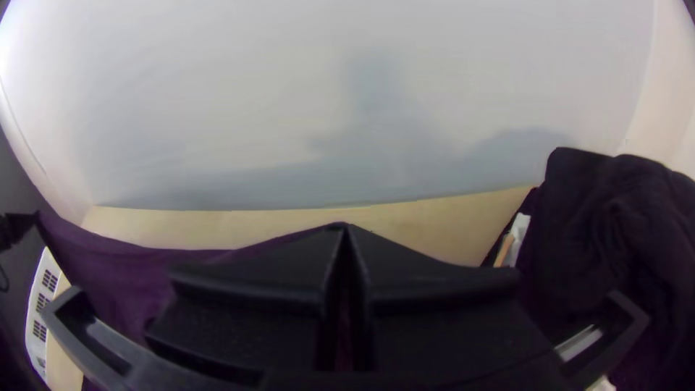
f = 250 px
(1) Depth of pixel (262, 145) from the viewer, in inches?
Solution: 13 inches
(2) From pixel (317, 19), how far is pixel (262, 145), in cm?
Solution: 18 centimeters
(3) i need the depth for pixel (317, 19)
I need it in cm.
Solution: 22 centimeters
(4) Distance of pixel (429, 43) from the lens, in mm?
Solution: 233 millimeters
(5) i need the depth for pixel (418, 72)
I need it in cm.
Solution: 26 centimeters
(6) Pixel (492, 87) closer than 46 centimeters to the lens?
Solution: yes
